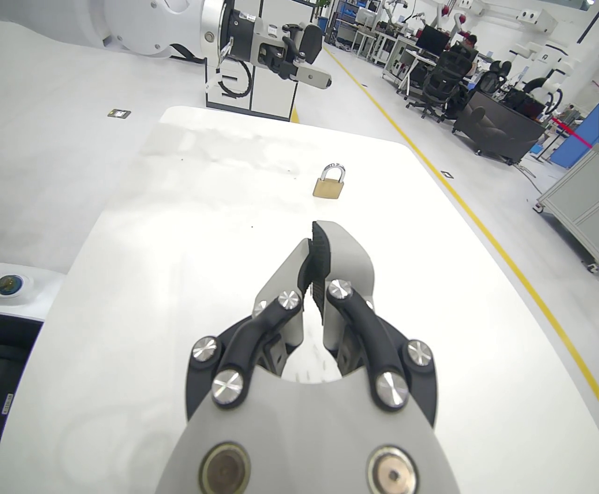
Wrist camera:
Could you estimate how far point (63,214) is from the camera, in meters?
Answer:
1.002 m.
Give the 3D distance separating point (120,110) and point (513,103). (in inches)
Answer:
182.6 in.
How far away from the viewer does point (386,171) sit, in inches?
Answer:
19.8 in.
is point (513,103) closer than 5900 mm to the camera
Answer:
Yes.
